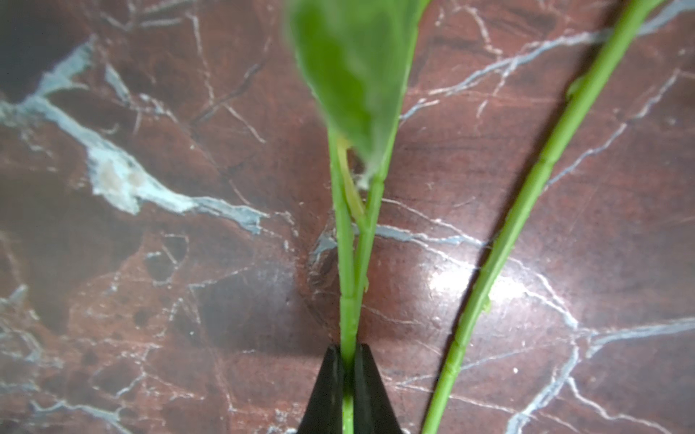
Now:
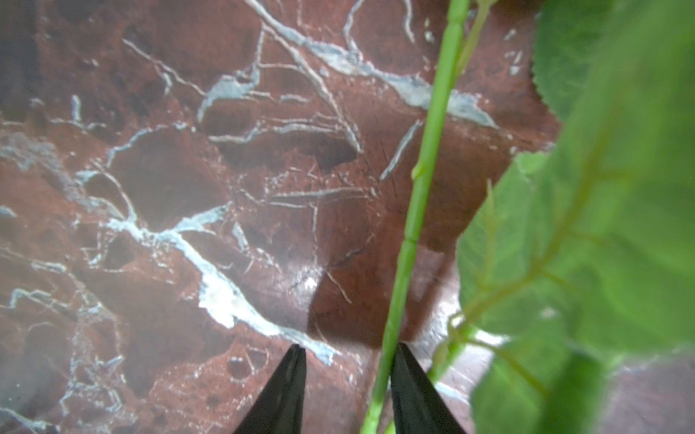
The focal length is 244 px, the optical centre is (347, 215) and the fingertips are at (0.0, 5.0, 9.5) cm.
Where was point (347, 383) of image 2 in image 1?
[283, 253]
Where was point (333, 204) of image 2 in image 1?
[214, 8]
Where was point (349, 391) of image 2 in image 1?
[288, 263]
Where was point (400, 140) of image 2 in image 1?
out of view
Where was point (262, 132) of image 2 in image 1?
out of view
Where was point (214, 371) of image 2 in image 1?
[132, 277]
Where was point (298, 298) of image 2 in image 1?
[203, 152]
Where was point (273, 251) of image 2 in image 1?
[160, 94]
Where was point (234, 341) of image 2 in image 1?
[145, 232]
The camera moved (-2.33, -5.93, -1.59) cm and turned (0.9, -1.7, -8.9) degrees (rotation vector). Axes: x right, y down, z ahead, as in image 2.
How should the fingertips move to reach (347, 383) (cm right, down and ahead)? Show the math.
Same point in image 1: (283, 253)
Lens distortion: small
With the camera's turn undone = (283, 253) rotated by (-0.9, 1.7, 8.9) degrees = (285, 247)
Disparity in y = 247 - 383 = -136 px
Pixels from centre = 247 - 215 = 32 px
Depth = (focal length * move down - pixels from centre * move ahead) / disparity = (244 * (-5.93) - 32 * (-1.59)) / (-136) = (-1446.92 - (-50.88)) / (-136) = -1396.04 / (-136) = 10.3 cm
Right of the camera ≈ 0.0 cm
Down from the camera ≈ 6.6 cm
From the fingertips = (right, down, depth) - fingertips = (0.0, 6.6, 10.3) - (0.0, 5.0, 9.5) = (0.0, 1.6, 0.8) cm
If I closed now, would that point be between the fingertips? maybe
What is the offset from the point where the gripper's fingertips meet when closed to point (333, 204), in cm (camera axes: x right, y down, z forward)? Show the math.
Same point in image 1: (214, 8)
Lens distortion: small
With the camera's turn undone = (214, 8) rotated by (-0.9, 1.7, 8.9) degrees = (257, 0)
Disparity in y = 0 - 204 = -204 px
Pixels from centre = 0 - 215 = -215 px
Depth = (focal length * move down - pixels from centre * move ahead) / disparity = (244 * (-5.93) - (-215) * (-1.59)) / (-204) = (-1446.92 - 341.85) / (-204) = -1788.77 / (-204) = 8.8 cm
Right of the camera = (x - centre x) * depth / focal length = (333 - 347) * 8.8 / 244 = -0.5 cm
Down from the camera = (y - centre y) * depth / focal length = (204 - 215) * 8.8 / 244 = -0.4 cm
From the fingertips = (right, down, depth) - fingertips = (-0.5, -0.4, 8.8) - (0.0, 5.0, 9.5) = (-0.5, -5.4, -0.7) cm
If I closed now, would that point be between the fingertips? no
